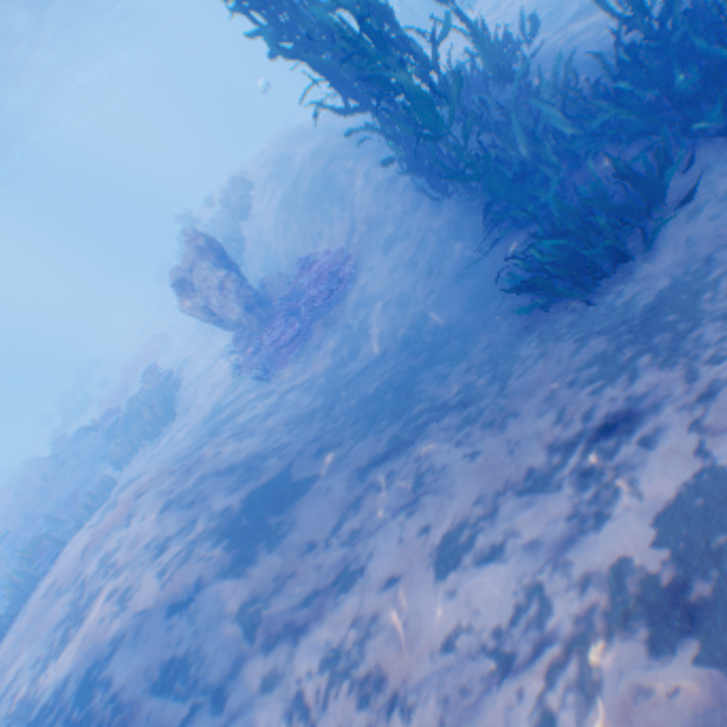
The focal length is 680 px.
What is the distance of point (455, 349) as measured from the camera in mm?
8269

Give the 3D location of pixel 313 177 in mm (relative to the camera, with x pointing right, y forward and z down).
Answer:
(-1075, 15031, -4171)

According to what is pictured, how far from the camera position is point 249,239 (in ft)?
68.8

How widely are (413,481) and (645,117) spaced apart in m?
5.03

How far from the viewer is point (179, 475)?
33.3 ft

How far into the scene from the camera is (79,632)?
823cm

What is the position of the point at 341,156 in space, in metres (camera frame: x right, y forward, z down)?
(-0.45, 14.59, -4.53)

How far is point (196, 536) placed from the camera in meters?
7.92

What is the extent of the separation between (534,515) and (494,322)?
154 inches

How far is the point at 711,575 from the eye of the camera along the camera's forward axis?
3187 millimetres

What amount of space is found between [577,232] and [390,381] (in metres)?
3.21

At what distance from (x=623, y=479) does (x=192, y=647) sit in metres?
4.24

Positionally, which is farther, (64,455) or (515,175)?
(64,455)

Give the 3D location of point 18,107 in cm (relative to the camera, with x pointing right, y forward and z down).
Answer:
(-1987, 4019, -1495)

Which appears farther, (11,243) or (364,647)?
(11,243)

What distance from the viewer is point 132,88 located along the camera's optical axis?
7373 centimetres

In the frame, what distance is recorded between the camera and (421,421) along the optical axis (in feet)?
23.0

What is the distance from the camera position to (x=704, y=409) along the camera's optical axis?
160 inches

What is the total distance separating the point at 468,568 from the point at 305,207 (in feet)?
38.3

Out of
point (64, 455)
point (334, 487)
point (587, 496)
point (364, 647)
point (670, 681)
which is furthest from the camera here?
point (64, 455)

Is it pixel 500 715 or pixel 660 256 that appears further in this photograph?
pixel 660 256

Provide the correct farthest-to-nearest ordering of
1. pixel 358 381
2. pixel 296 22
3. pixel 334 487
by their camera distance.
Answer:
pixel 358 381 > pixel 296 22 > pixel 334 487

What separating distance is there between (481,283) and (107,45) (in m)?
48.6
